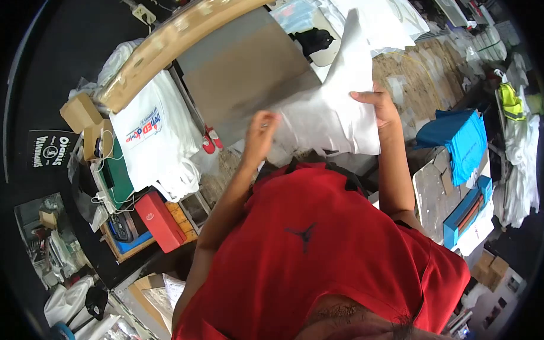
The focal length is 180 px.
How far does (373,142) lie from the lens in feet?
1.138

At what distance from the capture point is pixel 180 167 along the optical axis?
2.007 ft

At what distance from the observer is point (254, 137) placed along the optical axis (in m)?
0.388

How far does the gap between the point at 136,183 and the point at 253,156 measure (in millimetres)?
549

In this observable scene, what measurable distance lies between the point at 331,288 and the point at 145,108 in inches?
33.37

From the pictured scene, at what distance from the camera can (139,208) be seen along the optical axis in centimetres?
96.2

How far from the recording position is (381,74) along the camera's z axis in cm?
125.5

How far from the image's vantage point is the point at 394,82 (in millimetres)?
1249

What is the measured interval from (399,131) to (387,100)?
8.2 cm

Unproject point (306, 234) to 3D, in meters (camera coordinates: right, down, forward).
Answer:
(0.049, 0.091, 0.246)

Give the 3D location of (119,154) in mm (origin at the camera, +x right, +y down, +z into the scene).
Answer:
(-799, -81, 707)

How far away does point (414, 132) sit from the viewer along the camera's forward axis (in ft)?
4.231

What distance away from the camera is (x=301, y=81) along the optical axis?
0.494m

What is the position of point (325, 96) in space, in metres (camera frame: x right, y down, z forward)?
(0.100, -0.137, 0.314)

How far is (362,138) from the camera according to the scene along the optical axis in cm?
35.3

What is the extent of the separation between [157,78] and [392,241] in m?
0.809

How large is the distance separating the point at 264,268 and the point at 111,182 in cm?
104.1

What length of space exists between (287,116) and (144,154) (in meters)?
0.557
